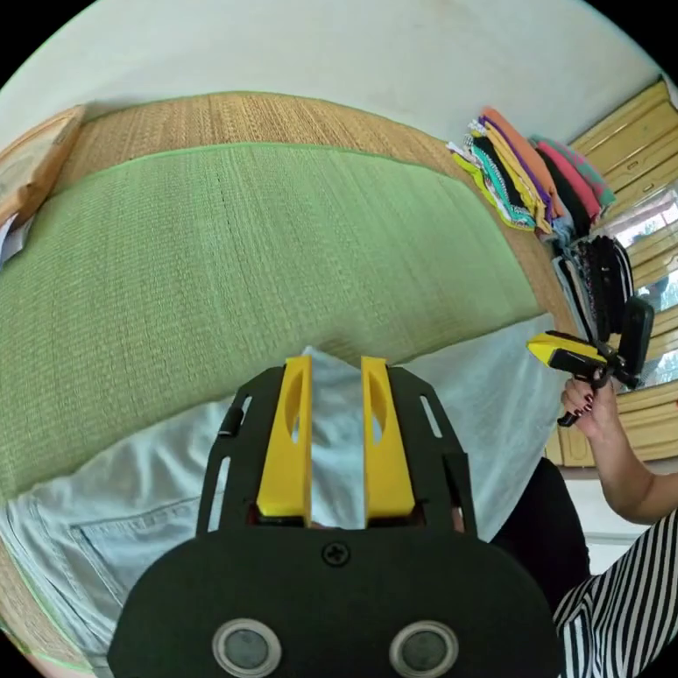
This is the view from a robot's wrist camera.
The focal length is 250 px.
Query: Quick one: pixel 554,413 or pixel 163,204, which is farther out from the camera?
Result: pixel 554,413
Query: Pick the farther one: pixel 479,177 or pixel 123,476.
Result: pixel 479,177
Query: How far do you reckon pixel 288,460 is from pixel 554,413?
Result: 48.7 cm
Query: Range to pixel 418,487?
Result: 6.1 cm
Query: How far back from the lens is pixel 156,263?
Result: 17.7 cm
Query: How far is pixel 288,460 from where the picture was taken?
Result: 7.0 cm
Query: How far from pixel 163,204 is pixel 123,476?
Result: 24.5 cm
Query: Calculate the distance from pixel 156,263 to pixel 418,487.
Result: 24.2 cm
